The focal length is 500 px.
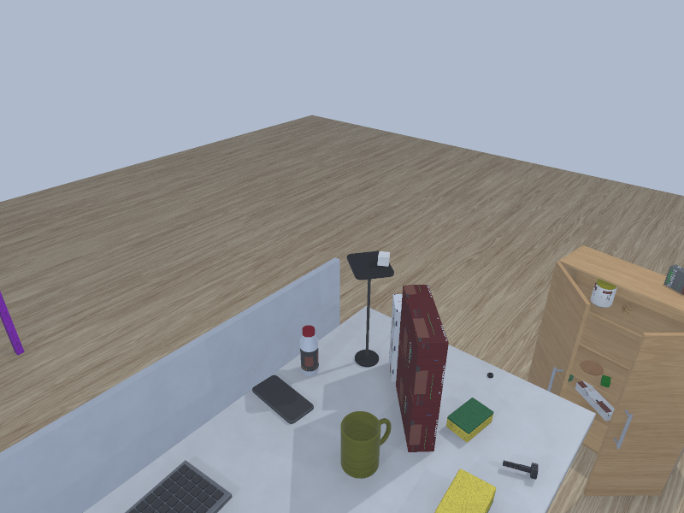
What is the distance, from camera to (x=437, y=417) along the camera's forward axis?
3.227ft

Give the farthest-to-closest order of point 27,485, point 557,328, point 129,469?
point 557,328 → point 129,469 → point 27,485

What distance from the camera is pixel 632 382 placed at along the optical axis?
162.0 centimetres

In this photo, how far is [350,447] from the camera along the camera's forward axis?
0.94m

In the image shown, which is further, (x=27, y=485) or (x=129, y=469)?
(x=129, y=469)

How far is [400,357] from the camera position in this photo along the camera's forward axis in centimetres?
110.9

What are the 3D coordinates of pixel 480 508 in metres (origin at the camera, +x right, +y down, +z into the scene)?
(0.243, 0.441, 0.880)

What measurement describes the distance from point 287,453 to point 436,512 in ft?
1.05

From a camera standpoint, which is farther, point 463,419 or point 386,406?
point 386,406

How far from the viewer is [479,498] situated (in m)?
0.90

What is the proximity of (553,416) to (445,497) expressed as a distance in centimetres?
36.5

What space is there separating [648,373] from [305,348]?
1153mm

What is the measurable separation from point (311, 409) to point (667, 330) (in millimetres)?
1402

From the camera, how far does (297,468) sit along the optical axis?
99.8cm

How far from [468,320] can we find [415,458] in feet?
6.36

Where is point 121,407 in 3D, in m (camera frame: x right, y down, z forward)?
(-0.458, 0.314, 1.046)

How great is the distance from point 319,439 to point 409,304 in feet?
1.15

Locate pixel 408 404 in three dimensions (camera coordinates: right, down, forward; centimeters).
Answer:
(13.4, 30.0, 101.7)

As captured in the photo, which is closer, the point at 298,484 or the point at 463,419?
the point at 298,484

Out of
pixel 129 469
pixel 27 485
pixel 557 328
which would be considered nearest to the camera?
pixel 27 485

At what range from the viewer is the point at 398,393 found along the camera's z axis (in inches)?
45.65

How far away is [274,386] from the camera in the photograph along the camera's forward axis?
1.18 metres

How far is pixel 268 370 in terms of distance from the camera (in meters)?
1.40
